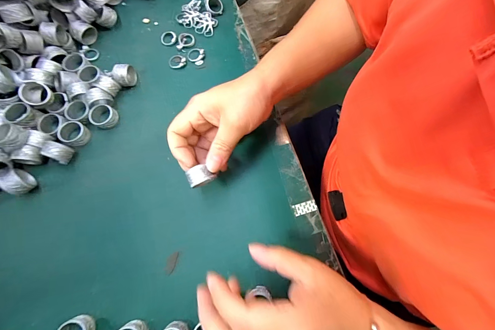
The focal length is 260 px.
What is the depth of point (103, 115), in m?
0.311
